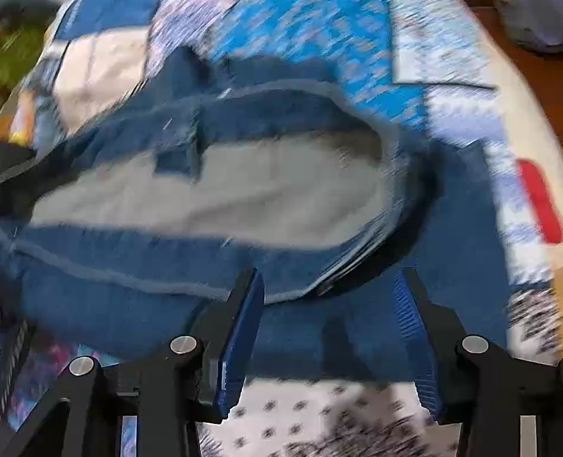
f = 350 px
What's farther from the viewpoint: the point at (444, 435) or the bed at (535, 134)? -> bed at (535, 134)
Say the depth of the point at (249, 239). (in cm) Digits only. -> 23.8
Can you estimate how far the bed at (535, 134) is from the point at (173, 77) in cm? Digits only. -> 39.2
I need the actual distance from the point at (249, 239) to the point at (487, 80), not the on-screen one. (in cm) Digits only. -> 31.3
Give the 3D distance separating the point at (349, 333) and the point at (361, 426). (in cm) Digits only. -> 5.9
Tell me the distance from the viewpoint to the point at (303, 278). (in cm) Digits only. -> 21.3
Which of the point at (487, 80) and the point at (349, 333) is at the front, depth-wise? -> point at (349, 333)
